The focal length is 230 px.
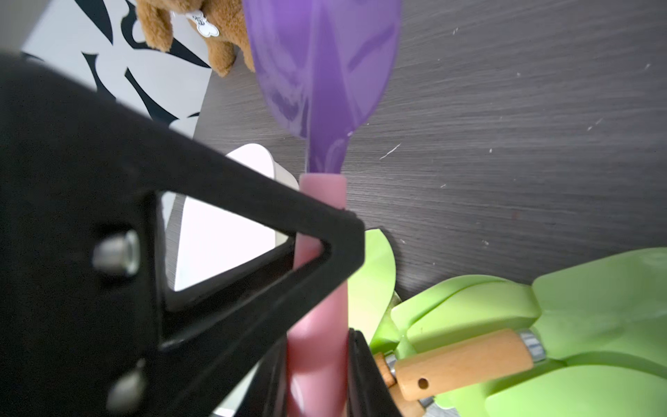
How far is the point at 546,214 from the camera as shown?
16.1 centimetres

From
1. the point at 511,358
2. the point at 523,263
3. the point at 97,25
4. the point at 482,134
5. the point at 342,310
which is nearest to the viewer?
the point at 342,310

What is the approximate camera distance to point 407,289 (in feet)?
0.654

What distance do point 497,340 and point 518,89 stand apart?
0.577 ft

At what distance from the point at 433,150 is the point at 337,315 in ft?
0.608

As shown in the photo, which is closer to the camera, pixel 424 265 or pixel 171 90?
pixel 424 265

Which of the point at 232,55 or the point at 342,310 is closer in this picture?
the point at 342,310

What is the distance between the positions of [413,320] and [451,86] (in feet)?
0.638

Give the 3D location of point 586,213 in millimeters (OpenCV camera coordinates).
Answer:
(171, 2, 150)

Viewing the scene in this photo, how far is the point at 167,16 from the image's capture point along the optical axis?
1.166ft

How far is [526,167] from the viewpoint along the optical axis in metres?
0.172

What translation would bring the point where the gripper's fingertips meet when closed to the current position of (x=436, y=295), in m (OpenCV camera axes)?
(0.086, 0.009, 0.080)

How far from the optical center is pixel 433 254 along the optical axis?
0.194m

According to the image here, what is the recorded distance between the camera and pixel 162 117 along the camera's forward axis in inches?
19.43

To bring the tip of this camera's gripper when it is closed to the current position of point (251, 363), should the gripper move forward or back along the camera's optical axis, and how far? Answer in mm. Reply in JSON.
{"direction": "back", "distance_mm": 39}

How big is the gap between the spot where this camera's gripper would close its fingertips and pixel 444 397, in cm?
13.1

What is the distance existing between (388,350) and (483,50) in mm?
253

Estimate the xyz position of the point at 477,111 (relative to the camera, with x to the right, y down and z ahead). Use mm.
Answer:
(133, -78, 198)

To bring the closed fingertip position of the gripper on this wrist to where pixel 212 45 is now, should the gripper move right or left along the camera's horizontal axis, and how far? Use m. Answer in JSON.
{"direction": "left", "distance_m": 0.195}

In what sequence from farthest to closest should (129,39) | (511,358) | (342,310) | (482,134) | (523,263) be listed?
(129,39) → (482,134) → (523,263) → (511,358) → (342,310)

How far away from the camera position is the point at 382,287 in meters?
0.195

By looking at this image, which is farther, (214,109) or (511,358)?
(214,109)

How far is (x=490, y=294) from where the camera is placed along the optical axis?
159 mm

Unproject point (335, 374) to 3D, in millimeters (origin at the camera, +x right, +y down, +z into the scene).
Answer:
(5, 49, 75)

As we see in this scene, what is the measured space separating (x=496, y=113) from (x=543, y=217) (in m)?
0.083

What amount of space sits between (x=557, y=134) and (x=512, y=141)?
2.5 centimetres

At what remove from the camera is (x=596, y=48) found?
16.4cm
